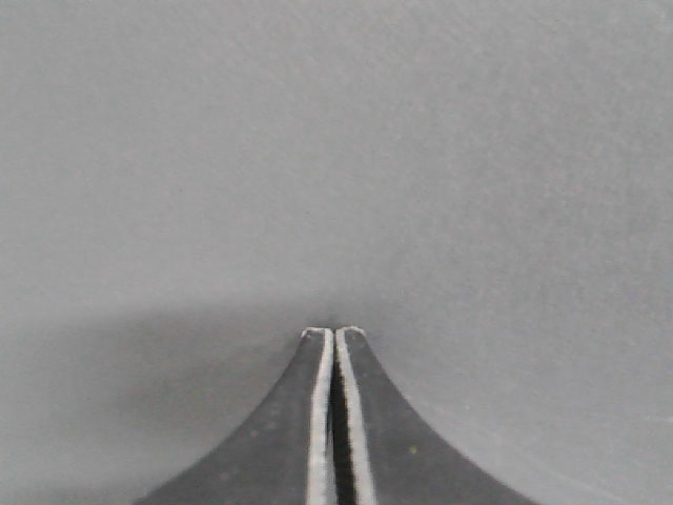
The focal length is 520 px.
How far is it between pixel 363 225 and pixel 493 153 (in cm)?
3.0

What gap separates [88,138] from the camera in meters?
0.12

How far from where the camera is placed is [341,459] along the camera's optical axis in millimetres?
89

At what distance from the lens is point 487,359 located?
0.12 m

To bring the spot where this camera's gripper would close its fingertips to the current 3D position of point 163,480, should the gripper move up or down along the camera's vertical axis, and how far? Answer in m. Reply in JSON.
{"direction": "down", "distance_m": 0.032}

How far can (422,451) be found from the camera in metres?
0.07

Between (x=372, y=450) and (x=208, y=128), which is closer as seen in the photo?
(x=372, y=450)

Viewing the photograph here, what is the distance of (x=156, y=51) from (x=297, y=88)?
1.25 inches

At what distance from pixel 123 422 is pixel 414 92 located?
0.11 metres

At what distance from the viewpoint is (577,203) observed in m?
0.10

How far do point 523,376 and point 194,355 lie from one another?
0.251ft

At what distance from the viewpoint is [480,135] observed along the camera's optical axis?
0.11 m

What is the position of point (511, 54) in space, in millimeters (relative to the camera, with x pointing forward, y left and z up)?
(107, -36, 36)

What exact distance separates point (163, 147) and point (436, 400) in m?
0.09

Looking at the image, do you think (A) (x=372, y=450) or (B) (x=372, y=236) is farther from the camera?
(B) (x=372, y=236)

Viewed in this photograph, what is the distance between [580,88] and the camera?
107mm

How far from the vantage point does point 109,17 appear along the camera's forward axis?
0.11 metres

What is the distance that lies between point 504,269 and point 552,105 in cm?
3.5

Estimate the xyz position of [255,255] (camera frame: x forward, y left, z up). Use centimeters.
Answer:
(11.8, 1.8, -0.5)

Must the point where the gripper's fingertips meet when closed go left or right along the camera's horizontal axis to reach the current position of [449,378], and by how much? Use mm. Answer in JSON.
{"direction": "right", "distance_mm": 25}

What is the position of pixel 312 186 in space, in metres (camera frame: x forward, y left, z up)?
(0.113, 0.005, 0.010)

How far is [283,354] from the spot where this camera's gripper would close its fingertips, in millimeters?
13

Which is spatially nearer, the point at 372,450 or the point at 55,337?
the point at 372,450

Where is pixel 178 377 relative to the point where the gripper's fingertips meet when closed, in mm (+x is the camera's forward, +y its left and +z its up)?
(8, 39, -5)

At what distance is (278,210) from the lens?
11.6 centimetres
